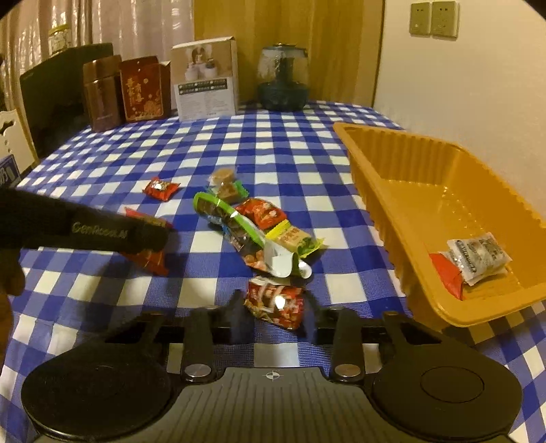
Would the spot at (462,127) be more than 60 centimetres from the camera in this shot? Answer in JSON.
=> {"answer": false}
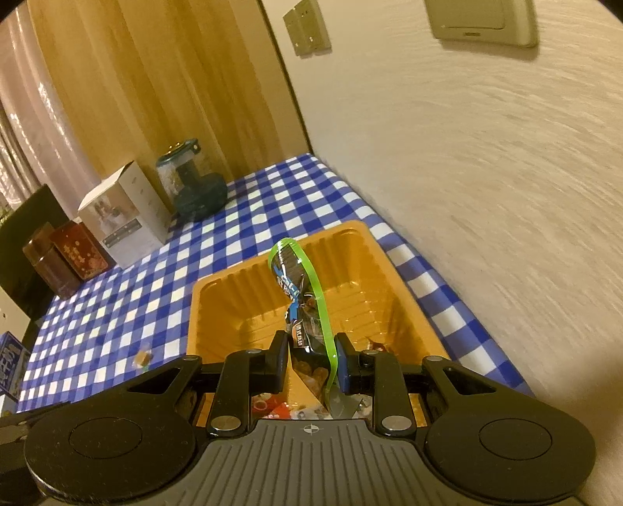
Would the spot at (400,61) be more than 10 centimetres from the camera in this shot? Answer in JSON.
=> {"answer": true}
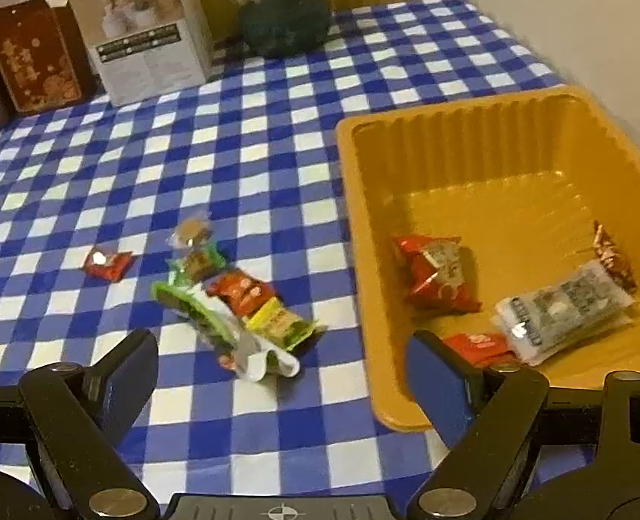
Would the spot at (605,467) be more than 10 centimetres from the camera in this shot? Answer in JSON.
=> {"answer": false}
